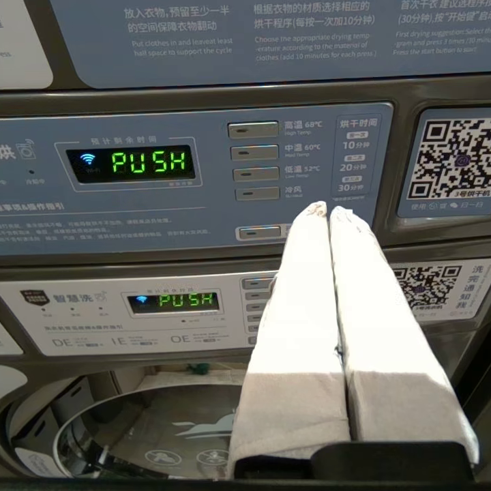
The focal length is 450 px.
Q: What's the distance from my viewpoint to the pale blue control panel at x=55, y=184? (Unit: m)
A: 0.263 metres
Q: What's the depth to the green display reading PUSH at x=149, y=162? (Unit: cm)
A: 25.5 centimetres
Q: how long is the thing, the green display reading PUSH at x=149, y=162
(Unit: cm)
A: 6.9 centimetres
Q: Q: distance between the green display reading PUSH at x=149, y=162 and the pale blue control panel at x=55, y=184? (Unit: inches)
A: 2.4 inches
